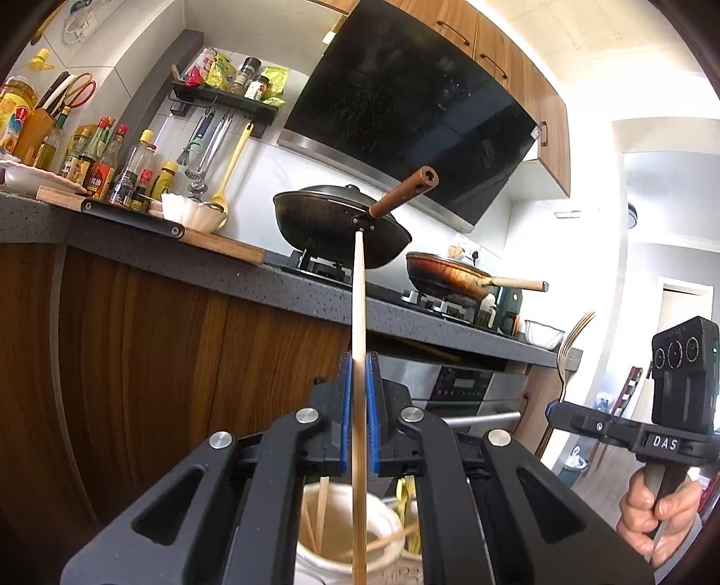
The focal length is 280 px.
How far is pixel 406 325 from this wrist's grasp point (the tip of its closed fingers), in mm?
300

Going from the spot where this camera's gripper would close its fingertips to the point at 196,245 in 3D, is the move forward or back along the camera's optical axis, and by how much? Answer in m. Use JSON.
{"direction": "forward", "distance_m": 0.124}

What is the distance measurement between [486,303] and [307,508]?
111.4 cm

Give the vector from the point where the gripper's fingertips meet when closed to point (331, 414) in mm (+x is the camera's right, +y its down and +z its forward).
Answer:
(-8, 3, -49)

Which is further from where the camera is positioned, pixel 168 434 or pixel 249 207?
pixel 249 207

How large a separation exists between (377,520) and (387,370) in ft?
1.01

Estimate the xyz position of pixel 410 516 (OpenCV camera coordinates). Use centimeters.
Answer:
(5.1, 20.9, 19.7)

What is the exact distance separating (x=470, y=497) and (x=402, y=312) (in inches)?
14.59

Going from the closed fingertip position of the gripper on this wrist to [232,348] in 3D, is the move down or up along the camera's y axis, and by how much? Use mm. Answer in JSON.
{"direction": "down", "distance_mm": 38}

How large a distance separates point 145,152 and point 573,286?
63.55 inches

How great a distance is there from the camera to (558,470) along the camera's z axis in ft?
2.75

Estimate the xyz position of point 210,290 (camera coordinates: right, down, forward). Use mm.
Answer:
(-188, -6, 323)

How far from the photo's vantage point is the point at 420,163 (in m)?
0.92

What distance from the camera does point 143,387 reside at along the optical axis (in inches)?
11.57

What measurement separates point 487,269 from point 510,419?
2.903 ft

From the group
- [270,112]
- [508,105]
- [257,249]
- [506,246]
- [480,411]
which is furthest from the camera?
[506,246]

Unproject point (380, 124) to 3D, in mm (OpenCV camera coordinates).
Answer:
(82, -573, 802)

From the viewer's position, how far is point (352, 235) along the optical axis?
0.55m

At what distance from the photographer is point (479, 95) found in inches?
29.31

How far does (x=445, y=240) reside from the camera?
117.5 cm

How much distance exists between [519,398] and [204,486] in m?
0.86

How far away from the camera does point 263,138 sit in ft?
2.64

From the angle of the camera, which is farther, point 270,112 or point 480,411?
point 270,112

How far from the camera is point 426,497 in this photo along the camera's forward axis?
52 millimetres

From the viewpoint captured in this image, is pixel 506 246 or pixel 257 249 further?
pixel 506 246

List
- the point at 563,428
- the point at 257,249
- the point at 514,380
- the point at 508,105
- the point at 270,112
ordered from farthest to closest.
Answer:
the point at 508,105, the point at 270,112, the point at 514,380, the point at 257,249, the point at 563,428

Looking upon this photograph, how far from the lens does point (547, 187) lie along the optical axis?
102.5 cm
